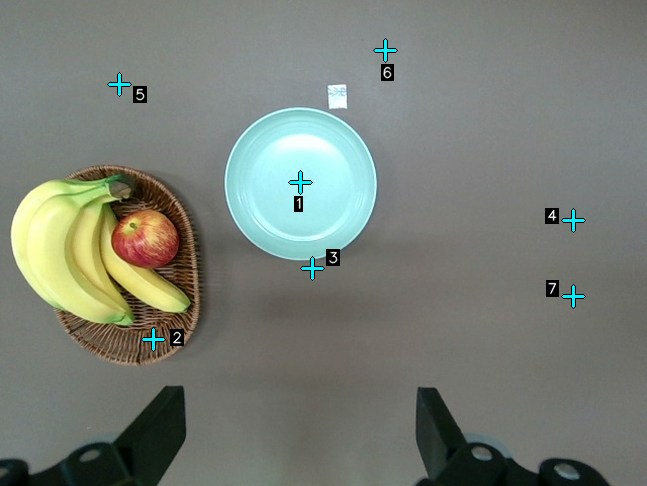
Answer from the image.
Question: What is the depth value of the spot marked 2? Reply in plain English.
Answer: About 0.565 m.

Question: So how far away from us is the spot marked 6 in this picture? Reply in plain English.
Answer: 0.499 m from the camera.

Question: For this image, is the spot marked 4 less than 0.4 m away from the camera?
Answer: no

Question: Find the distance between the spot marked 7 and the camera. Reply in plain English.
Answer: That's 0.570 m.

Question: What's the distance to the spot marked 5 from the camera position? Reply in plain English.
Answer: The camera is 0.508 m from the spot marked 5.

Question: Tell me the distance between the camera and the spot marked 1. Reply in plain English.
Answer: 0.527 m from the camera.

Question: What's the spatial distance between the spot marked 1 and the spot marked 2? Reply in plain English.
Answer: Estimated: 0.311 m.

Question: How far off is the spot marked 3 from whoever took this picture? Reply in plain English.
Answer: The depth is 0.561 m.

